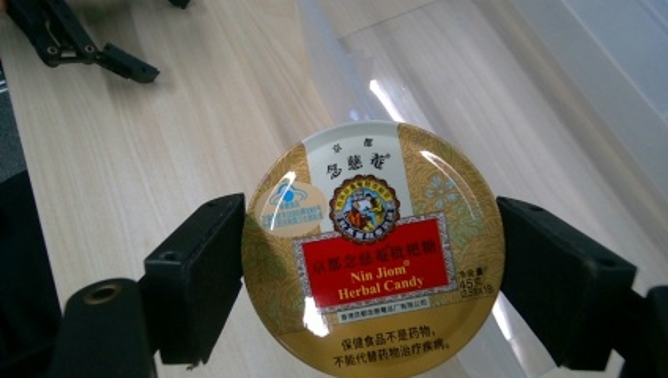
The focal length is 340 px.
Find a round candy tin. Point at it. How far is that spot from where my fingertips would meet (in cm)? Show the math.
Where the fingertips would meet: at (360, 208), depth ≈ 11.2 cm
Round candy tin: at (372, 254), depth ≈ 7.8 cm
Forward = object depth − fingertip depth = 7.8 − 11.2 = -3.4 cm
Right of the fingertips ≈ 0.0 cm
Down from the fingertips ≈ 0.8 cm
Distance = √(forward² + right² + down²) = √((-3.4)² + 0.0² + 0.8²) = 3.5 cm
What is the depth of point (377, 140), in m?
0.079
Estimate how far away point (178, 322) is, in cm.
6.4
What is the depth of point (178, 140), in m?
0.281
